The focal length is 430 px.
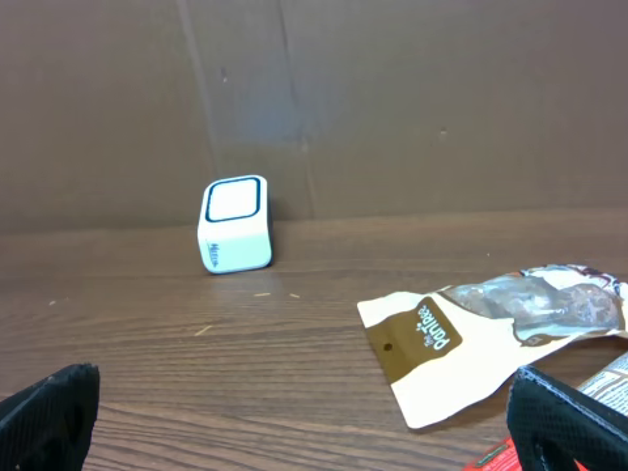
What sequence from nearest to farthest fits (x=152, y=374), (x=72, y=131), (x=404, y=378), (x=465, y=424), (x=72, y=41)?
(x=465, y=424) → (x=404, y=378) → (x=152, y=374) → (x=72, y=41) → (x=72, y=131)

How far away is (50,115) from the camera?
2.344ft

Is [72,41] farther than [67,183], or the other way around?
[67,183]

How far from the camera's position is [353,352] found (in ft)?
1.246

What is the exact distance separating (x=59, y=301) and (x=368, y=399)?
43.6 cm

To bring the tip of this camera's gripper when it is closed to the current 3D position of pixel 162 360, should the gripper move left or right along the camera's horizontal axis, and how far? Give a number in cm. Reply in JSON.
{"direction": "left", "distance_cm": 14.4}

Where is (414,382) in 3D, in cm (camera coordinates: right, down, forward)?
(7.5, 11.1, 32.3)

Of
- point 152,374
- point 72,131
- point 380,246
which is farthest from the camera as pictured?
point 72,131

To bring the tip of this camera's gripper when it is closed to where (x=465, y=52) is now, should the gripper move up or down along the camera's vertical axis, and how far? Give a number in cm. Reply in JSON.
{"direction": "up", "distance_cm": 25.9}

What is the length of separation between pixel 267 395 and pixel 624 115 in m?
0.521

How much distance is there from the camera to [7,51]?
678mm

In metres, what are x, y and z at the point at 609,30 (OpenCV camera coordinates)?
(0.330, -0.229, 0.480)

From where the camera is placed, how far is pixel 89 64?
2.139ft

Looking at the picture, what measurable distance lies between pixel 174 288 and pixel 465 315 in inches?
13.73

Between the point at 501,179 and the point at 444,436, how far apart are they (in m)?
0.397

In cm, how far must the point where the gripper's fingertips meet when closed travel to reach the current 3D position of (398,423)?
24.2

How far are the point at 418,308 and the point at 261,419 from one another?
16.6cm

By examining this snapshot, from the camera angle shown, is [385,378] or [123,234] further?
[123,234]

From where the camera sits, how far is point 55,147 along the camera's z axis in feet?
2.434

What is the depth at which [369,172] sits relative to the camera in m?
0.622

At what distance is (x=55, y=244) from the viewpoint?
74.0cm

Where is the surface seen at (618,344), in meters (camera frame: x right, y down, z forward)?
(0.241, 0.087, 0.341)

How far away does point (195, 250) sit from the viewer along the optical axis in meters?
0.624

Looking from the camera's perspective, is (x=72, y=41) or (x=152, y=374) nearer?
(x=152, y=374)

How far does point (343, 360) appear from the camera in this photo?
37.3 centimetres

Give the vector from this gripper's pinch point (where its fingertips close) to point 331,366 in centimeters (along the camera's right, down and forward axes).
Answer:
(1.8, 7.9, 27.3)

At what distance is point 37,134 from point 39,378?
0.517 metres
